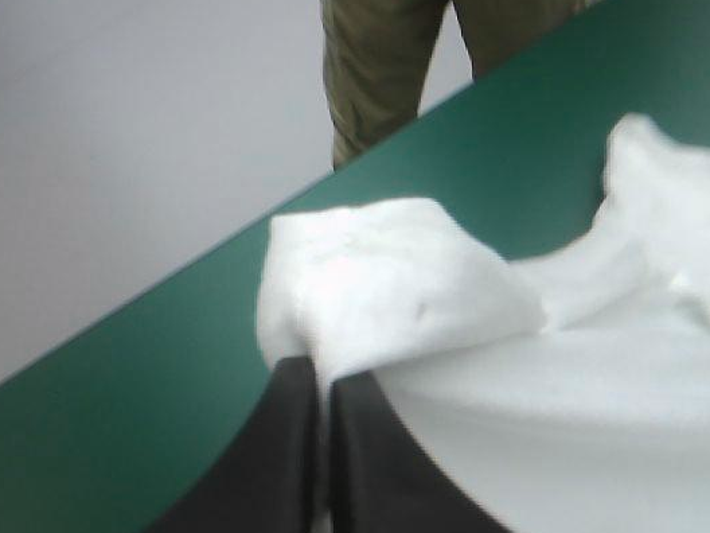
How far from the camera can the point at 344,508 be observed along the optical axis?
88 millimetres

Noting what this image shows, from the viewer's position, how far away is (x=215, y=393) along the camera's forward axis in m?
0.563

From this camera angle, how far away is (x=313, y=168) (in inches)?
68.34

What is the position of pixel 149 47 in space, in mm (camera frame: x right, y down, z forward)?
(-669, -715, 2116)

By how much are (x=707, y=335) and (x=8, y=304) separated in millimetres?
1709

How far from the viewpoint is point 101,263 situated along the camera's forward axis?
172.9 cm

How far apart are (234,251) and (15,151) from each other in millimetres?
1673

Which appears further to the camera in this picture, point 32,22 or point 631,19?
point 32,22

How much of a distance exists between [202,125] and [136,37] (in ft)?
1.726

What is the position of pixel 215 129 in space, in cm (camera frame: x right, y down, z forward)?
(-40.0, -39.3, 187.5)

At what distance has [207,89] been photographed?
1970 millimetres

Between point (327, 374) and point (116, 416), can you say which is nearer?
point (327, 374)

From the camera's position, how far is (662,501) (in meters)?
0.395

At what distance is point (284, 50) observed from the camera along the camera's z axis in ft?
6.563

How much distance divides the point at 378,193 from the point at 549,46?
258mm

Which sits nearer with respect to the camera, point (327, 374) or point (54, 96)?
point (327, 374)

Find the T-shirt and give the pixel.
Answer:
[394, 291]

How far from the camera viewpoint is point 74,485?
21.26 inches
